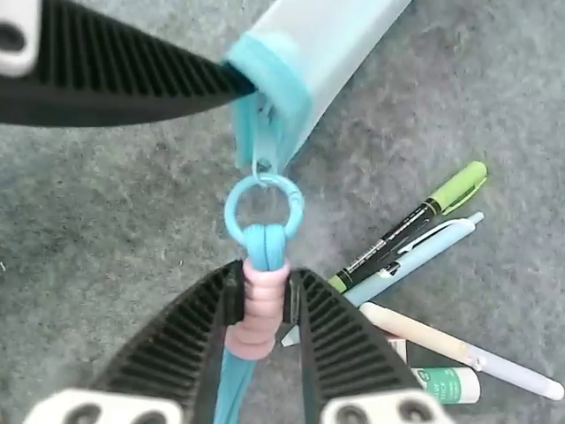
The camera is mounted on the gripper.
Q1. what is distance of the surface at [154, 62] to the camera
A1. 9.7 centimeters

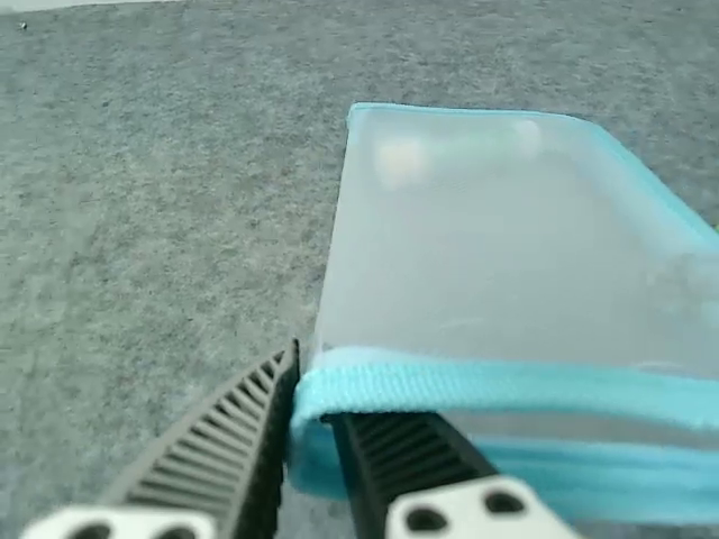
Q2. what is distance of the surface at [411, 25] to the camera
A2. 35.1 centimeters

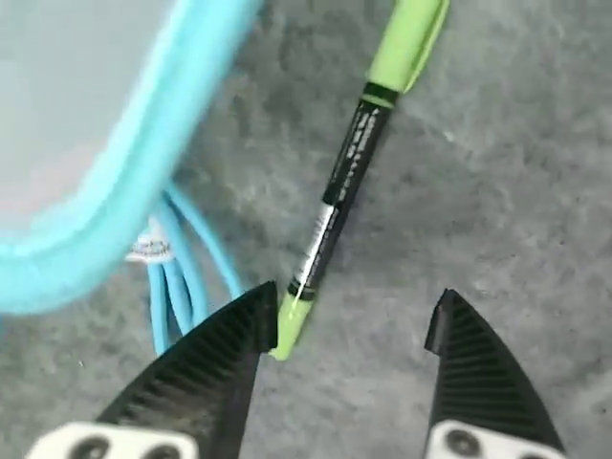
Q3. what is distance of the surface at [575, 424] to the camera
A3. 17.4 centimeters

